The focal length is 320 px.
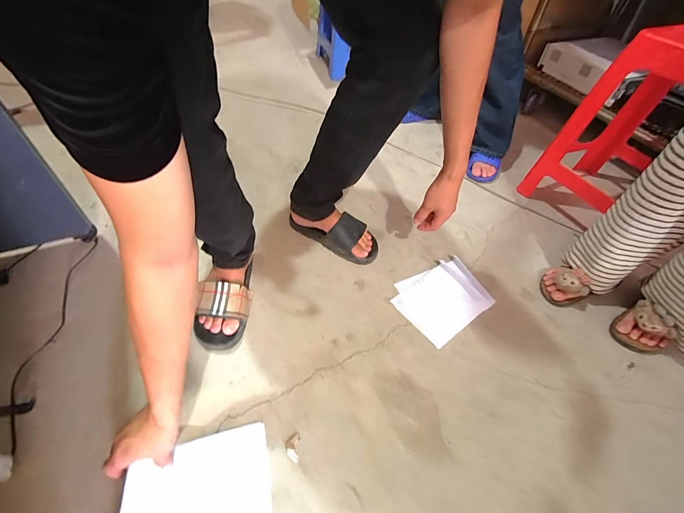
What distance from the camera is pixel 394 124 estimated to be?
58.0cm

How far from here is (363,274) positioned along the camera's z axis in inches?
30.18

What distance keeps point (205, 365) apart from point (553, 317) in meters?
0.73

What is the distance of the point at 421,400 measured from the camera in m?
0.58

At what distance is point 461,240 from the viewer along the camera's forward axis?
84.4 centimetres

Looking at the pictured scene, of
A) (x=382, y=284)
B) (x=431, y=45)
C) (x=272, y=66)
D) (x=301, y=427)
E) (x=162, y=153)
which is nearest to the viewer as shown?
(x=162, y=153)

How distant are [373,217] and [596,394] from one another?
0.61 metres

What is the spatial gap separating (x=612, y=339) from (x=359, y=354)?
1.753 feet

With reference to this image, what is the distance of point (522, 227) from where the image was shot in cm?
91.0

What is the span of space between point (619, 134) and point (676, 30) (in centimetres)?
35.3

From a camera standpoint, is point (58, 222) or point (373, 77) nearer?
point (373, 77)

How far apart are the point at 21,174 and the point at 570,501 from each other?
1.17 metres

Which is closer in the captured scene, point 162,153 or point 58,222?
point 162,153

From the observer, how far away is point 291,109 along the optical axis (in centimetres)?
126.9

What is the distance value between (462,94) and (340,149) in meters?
0.23

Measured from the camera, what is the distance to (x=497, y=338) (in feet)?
2.20

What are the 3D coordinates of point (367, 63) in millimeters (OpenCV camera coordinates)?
(40, -298, 500)

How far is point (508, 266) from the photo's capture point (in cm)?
80.5

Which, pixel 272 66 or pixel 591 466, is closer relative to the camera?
pixel 591 466

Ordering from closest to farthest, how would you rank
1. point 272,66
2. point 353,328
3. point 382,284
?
point 353,328 → point 382,284 → point 272,66

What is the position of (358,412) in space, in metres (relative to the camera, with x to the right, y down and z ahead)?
(0.029, 0.275, 0.570)

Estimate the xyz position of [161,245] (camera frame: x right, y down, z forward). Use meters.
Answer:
(-0.174, -0.010, 0.311)

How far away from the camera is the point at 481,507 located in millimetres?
487
